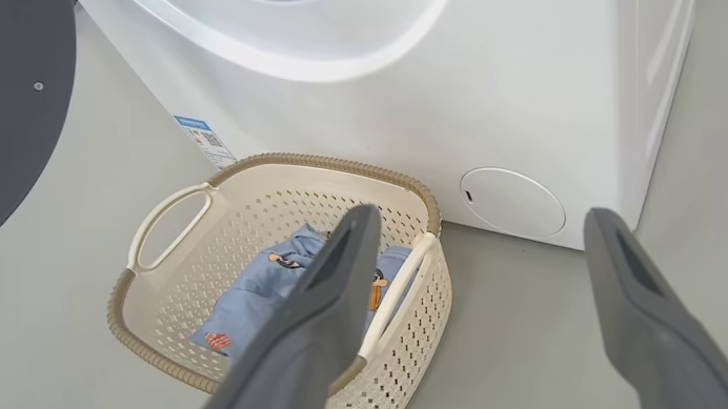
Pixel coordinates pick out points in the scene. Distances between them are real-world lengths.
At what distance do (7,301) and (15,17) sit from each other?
45.2 cm

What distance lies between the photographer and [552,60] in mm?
321

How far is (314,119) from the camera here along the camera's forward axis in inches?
21.26

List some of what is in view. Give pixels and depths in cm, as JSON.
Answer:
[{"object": "basket", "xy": [320, 162], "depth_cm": 53.8}]

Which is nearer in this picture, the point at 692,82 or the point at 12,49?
the point at 12,49

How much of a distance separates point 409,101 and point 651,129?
23.5 centimetres

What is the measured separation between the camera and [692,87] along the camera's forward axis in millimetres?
584

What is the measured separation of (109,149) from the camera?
3.231 feet

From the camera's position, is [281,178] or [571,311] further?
[281,178]

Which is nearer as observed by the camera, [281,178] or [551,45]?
[551,45]

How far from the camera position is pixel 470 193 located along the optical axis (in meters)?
0.50

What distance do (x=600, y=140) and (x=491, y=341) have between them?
22.4 centimetres

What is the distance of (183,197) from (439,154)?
0.842 feet

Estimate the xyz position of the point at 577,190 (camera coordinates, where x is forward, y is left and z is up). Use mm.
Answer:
(414, -175, 9)

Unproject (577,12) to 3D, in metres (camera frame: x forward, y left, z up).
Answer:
(0.283, -0.124, 0.113)

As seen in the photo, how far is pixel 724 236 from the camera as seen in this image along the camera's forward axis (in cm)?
45.7

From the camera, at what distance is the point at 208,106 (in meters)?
0.64

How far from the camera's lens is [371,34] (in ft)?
1.37
